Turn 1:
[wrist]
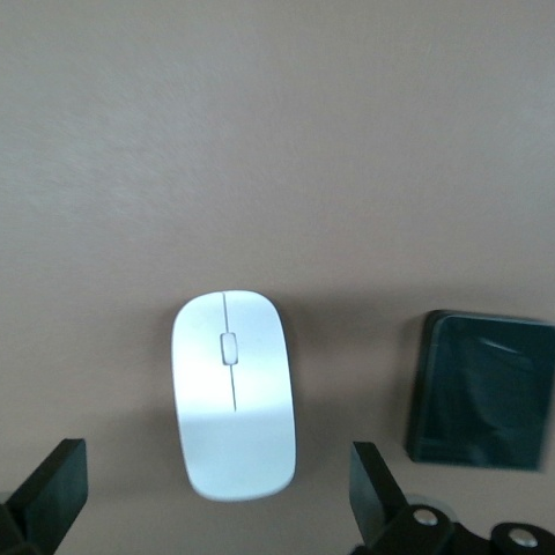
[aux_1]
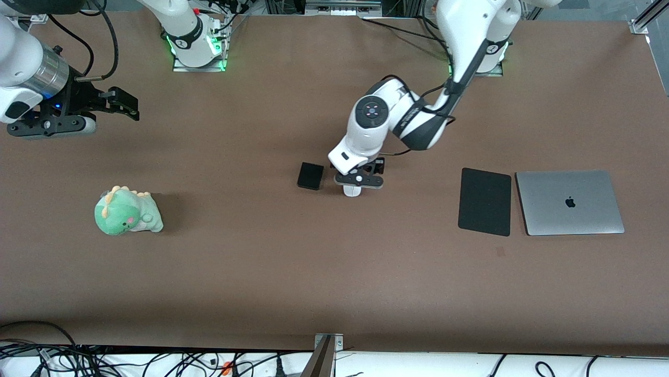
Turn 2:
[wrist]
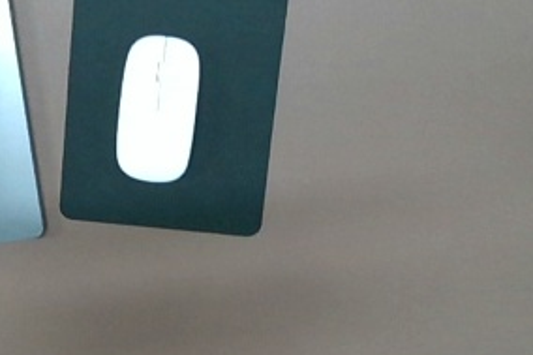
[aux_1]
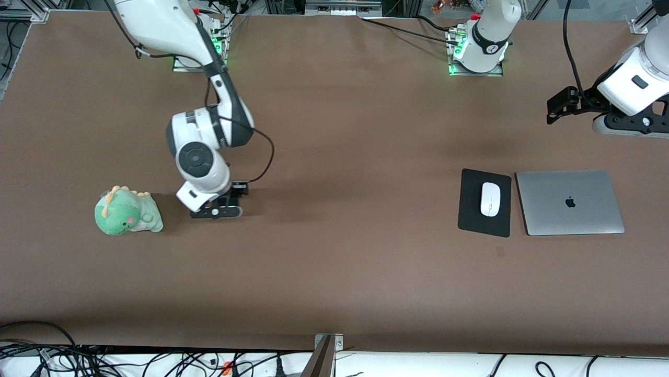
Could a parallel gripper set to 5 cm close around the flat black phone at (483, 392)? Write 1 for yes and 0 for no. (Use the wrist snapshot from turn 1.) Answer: 0
